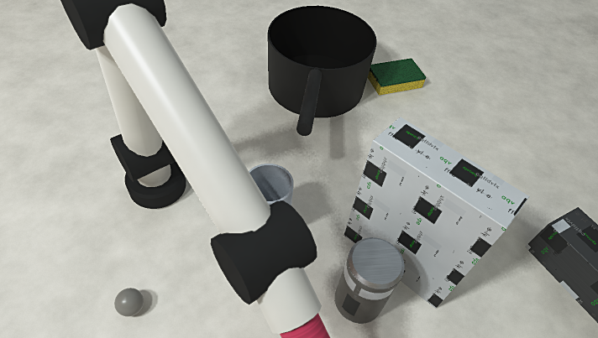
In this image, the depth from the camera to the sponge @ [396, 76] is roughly 85.8 centimetres.
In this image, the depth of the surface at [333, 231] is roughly 65.2 centimetres.
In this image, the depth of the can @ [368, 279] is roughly 47.4 centimetres.
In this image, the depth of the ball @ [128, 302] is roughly 52.6 centimetres.
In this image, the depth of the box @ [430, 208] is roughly 47.9 centimetres.
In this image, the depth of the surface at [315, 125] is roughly 79.5 centimetres.
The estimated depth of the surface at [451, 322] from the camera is 57.5 centimetres.
